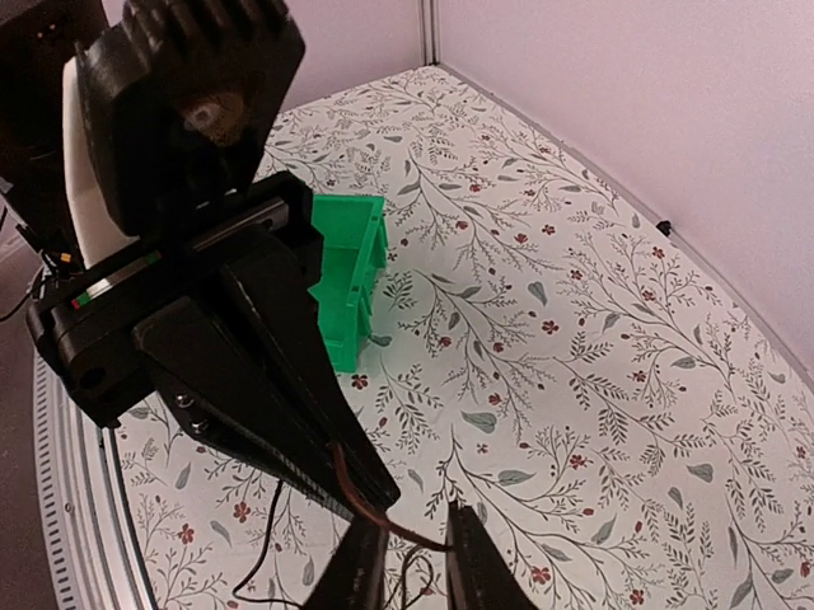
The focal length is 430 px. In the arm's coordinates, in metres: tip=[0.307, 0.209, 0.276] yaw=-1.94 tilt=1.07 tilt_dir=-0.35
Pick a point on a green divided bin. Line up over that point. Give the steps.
Green divided bin: at (349, 221)
Spot straight below the gripper: (429, 559)
Gap right in the picture ~ -0.074 m
Gap up in the picture ~ 0.337 m
Picture right, in the arm's axes = (cos(yaw), sin(yaw)) = (cos(-1.94), sin(-1.94)) = (-0.361, -0.933)
Picture up, in the arm's axes = (-sin(yaw), cos(yaw)) = (0.933, -0.361)
Move = gap right * picture right + gap up * picture up = -0.074 * (-0.361, -0.933) + 0.337 * (0.933, -0.361) = (0.341, -0.053) m
Goal = tip + move = (0.307, 0.209) + (0.341, -0.053) = (0.648, 0.156) m
Length of the move = sqrt(0.341**2 + (-0.053)**2) = 0.345 m
Already lined up (within 0.02 m)? 0.345 >= 0.02, so no
